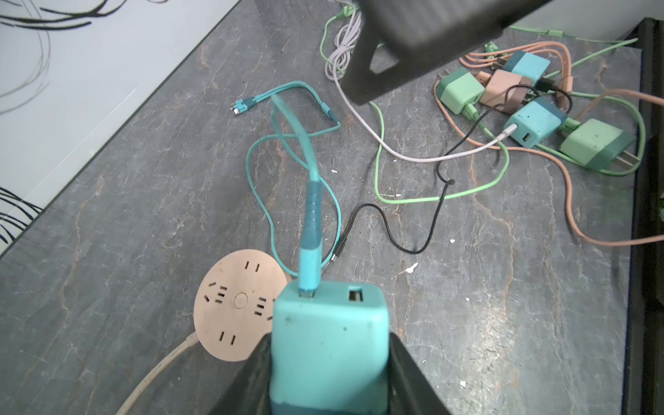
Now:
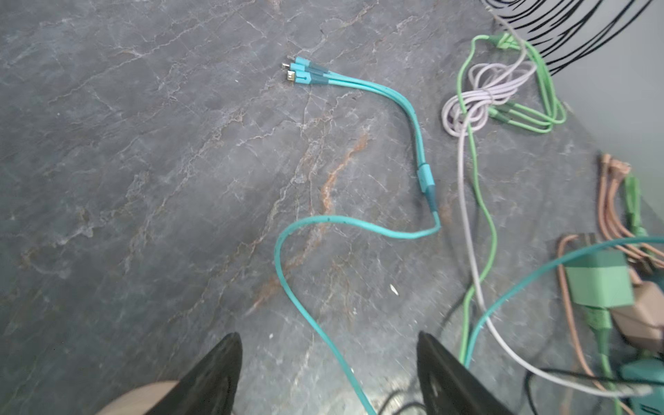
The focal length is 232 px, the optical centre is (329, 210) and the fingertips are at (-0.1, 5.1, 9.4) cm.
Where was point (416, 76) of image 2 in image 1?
[303, 66]
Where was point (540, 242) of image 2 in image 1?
[420, 97]
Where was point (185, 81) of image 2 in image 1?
[191, 146]
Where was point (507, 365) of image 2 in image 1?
[420, 170]
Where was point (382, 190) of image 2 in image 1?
[307, 131]
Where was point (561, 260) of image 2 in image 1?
[437, 98]
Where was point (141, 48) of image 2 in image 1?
[167, 145]
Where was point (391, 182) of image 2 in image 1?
[311, 124]
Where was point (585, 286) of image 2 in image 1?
[450, 100]
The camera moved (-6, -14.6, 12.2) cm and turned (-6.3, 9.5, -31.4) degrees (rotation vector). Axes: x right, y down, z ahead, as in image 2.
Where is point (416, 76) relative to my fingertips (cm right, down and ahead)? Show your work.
Same point in image 1: (303, 66)
Lens distortion: small, but non-square pixels can throw off triangulation
Estimated depth ≈ 25.4 cm
Right of the camera ≈ 9.5 cm
Down from the camera ≈ -13.7 cm
Offset = (right, down, depth) − fingertips = (9.5, -13.7, 25.4) − (-0.1, 5.1, 9.4) = (9.6, -18.8, 16.0) cm
Between the fingers? no
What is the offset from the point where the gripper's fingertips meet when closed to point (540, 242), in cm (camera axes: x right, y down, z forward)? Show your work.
Same point in image 1: (420, 97)
Lens distortion: small, but non-square pixels can throw off triangulation
Estimated depth ≈ 23.3 cm
Right of the camera ≈ 21.2 cm
Down from the camera ≈ 3.0 cm
Offset = (right, down, depth) − fingertips = (21.2, 3.0, 23.3) − (-0.1, 5.1, 9.4) = (21.3, -2.1, 13.9) cm
Between the fingers? no
